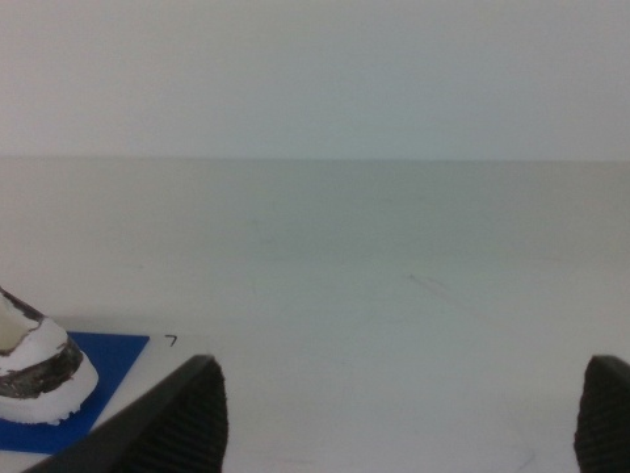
So how far away from us is the shoe at (24, 372) in this picture? -> 0.337 meters
Do you need to move left to be aligned with the shoe at (24, 372)? Return a boolean. -> true
